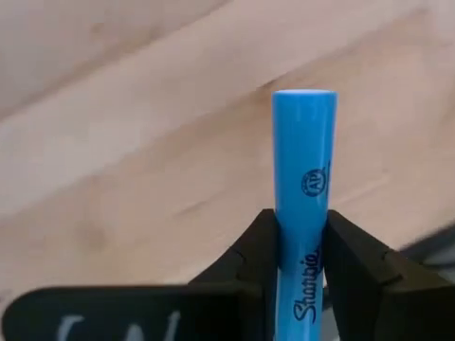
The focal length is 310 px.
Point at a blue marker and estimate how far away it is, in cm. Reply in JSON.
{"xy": [303, 107], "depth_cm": 8.6}
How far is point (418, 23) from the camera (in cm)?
18.6
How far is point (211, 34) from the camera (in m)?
0.17
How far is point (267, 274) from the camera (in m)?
0.06
